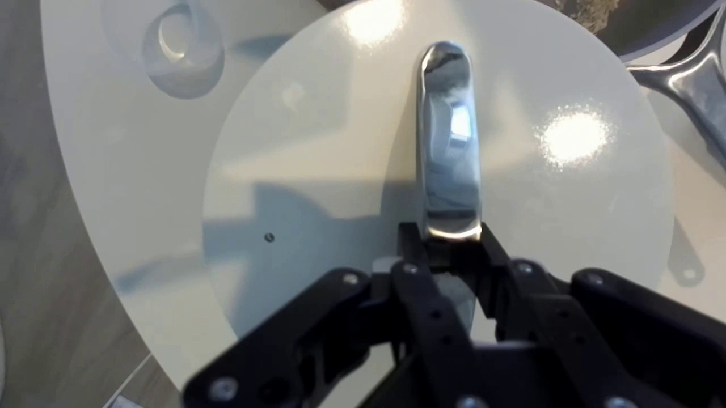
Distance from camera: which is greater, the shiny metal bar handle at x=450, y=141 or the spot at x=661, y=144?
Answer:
spot at x=661, y=144
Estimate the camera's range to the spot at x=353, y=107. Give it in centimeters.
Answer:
17
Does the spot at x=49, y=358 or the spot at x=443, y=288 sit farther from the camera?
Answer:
spot at x=49, y=358
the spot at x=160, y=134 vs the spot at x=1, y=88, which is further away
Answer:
spot at x=1, y=88
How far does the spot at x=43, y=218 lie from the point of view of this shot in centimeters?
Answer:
122
